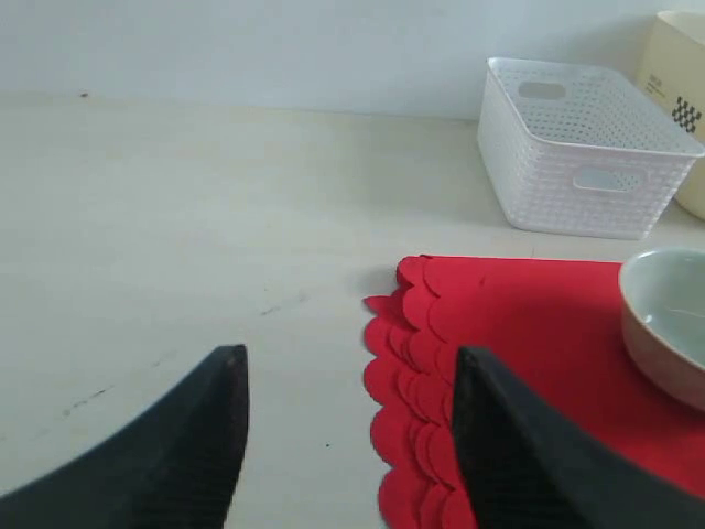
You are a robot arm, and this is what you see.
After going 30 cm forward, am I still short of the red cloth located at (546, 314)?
no
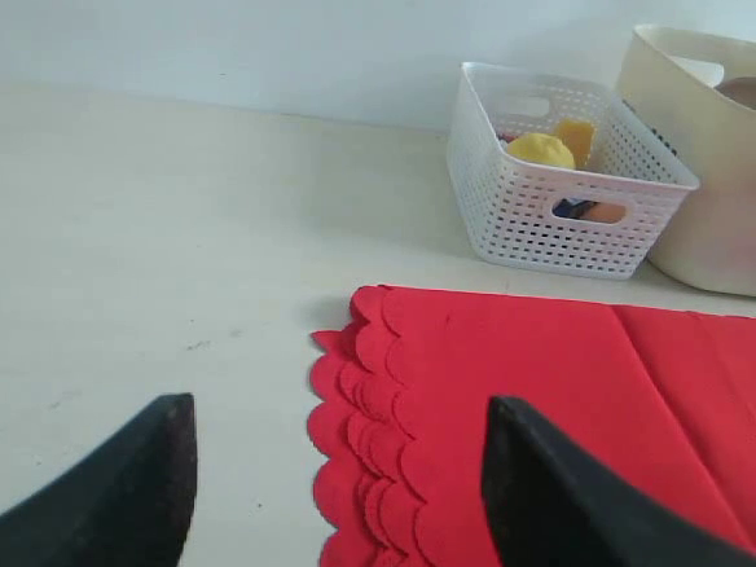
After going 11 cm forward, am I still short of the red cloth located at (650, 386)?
yes
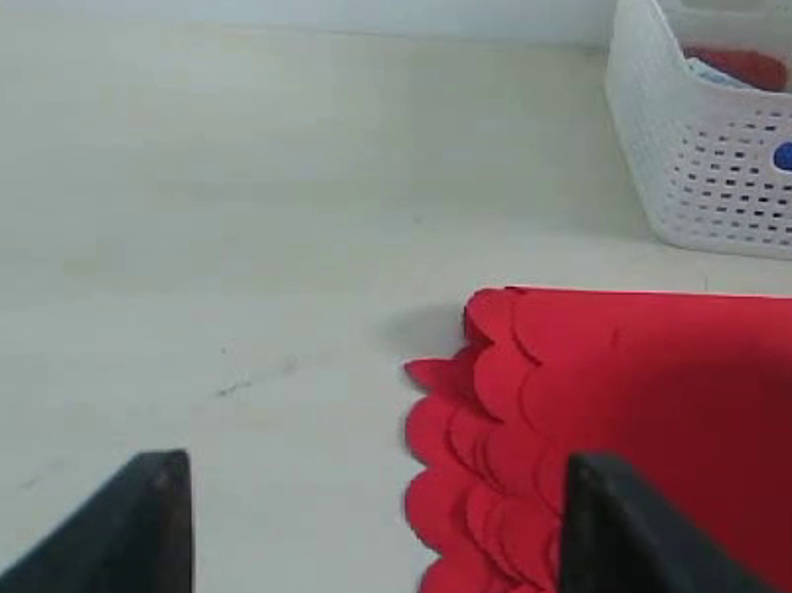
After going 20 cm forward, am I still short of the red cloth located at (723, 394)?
yes
